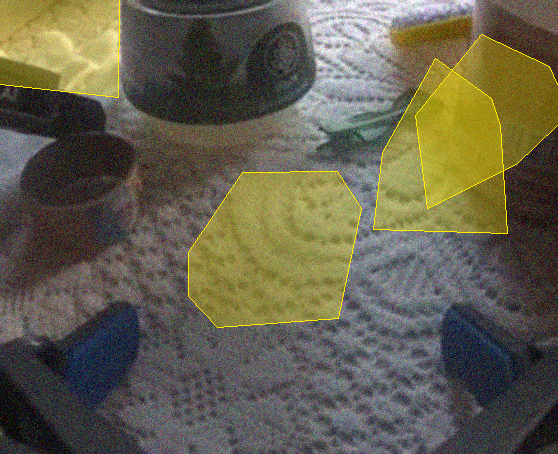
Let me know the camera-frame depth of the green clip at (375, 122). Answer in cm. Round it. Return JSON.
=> {"result_cm": 24}
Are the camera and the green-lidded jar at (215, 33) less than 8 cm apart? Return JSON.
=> {"result": false}
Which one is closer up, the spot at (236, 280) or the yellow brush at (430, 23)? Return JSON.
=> {"result": "spot at (236, 280)"}
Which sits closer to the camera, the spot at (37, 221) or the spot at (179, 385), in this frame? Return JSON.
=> {"result": "spot at (179, 385)"}
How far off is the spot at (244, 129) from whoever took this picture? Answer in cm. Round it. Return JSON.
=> {"result_cm": 22}
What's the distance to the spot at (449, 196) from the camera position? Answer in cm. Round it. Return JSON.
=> {"result_cm": 21}
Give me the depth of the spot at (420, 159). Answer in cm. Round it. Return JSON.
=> {"result_cm": 22}
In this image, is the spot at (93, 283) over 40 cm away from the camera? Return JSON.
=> {"result": false}
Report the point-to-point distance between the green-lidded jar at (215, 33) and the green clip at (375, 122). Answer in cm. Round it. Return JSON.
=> {"result_cm": 9}
